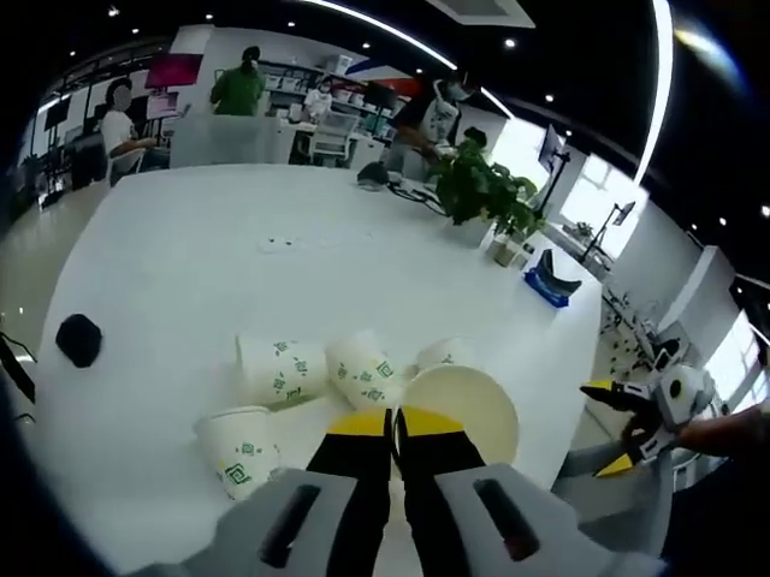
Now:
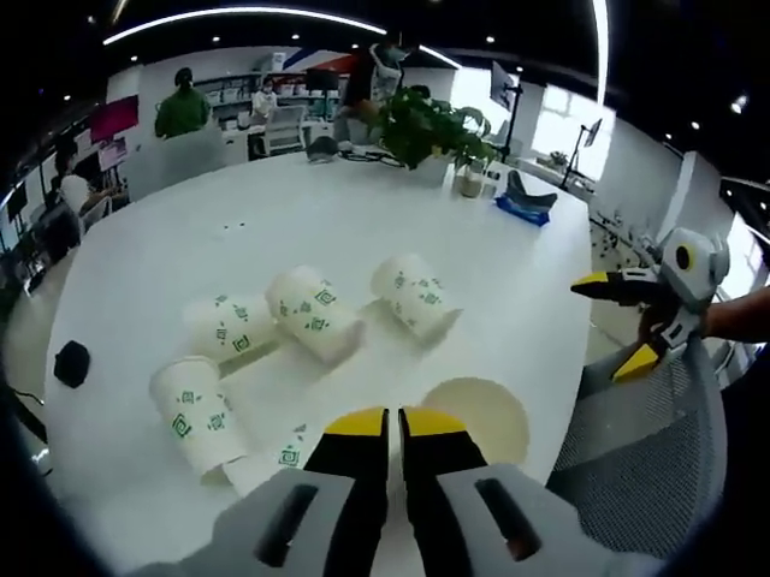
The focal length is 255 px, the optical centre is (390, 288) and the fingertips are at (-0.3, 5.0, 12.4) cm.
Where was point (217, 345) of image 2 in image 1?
[272, 393]
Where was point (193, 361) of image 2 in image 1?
[252, 412]
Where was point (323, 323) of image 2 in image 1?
[379, 395]
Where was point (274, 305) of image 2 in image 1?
[333, 364]
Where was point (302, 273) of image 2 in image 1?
[365, 340]
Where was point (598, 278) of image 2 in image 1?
[604, 385]
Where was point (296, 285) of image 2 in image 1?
[359, 352]
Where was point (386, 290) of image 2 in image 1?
[432, 366]
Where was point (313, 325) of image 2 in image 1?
[370, 394]
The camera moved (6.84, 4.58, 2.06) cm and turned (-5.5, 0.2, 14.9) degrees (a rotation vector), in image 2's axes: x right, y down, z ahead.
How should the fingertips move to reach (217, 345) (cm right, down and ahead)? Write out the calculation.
Same point in image 1: (272, 393)
Lens distortion: too large to triangulate
Depth by eye ≈ 17.6 cm
Right of the camera ≈ -14.8 cm
Down from the camera ≈ 4.9 cm
From the fingertips = (right, down, depth) − fingertips = (-14.8, 4.9, 17.6) − (-0.3, 5.0, 12.4) = (-14.5, -0.1, 5.2) cm
If I closed now, would that point be between the fingertips? no
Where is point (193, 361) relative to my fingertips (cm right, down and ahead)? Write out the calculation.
Same point in image 1: (252, 412)
Lens distortion: too large to triangulate
Depth by eye ≈ 14.1 cm
Right of the camera ≈ -14.7 cm
Down from the camera ≈ 5.4 cm
From the fingertips = (right, down, depth) − fingertips = (-14.7, 5.4, 14.1) − (-0.3, 5.0, 12.4) = (-14.4, 0.4, 1.7) cm
If I closed now, would that point be between the fingertips? no
